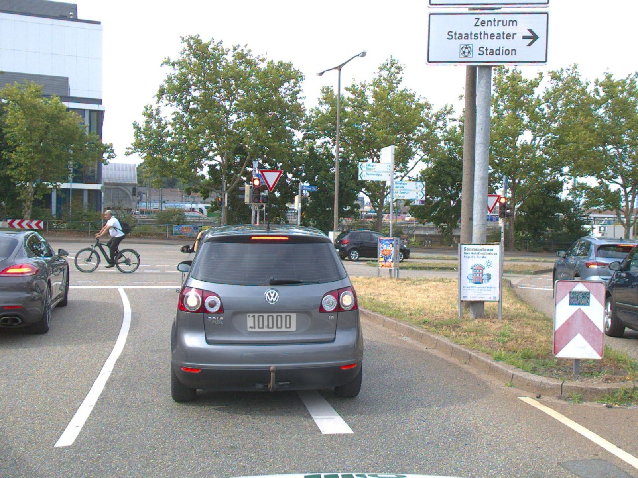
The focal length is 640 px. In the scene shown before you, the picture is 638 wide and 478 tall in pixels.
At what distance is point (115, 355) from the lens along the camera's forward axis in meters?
7.81

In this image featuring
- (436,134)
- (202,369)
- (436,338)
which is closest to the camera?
(202,369)

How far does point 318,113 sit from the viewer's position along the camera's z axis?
46.8 m

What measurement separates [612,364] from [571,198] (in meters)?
50.2

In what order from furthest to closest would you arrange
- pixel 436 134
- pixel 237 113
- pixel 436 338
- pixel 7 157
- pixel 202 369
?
pixel 436 134 > pixel 237 113 > pixel 7 157 > pixel 436 338 > pixel 202 369

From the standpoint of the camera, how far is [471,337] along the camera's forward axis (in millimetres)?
8312

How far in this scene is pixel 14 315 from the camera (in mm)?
8189

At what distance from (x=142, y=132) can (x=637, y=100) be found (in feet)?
131

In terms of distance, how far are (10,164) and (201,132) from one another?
12.3m

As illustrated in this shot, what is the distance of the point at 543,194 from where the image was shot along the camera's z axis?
54651 mm

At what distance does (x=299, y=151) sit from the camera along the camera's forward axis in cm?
4639

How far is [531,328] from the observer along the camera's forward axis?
8887mm

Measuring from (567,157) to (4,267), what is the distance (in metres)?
46.7

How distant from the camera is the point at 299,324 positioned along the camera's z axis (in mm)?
5399

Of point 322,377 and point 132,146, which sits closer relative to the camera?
point 322,377

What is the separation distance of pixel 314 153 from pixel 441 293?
111 feet

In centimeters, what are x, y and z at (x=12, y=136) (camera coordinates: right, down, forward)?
(-1852, -589, 3889)

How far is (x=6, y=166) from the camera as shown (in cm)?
4184

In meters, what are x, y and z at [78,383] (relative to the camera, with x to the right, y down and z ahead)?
(-2.38, 1.37, 6.39)

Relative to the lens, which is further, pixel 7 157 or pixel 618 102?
pixel 618 102

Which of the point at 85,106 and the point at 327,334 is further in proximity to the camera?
the point at 85,106

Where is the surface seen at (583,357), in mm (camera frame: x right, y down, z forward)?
(2671, 1139, 6503)

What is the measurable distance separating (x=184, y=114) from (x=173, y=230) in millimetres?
7637
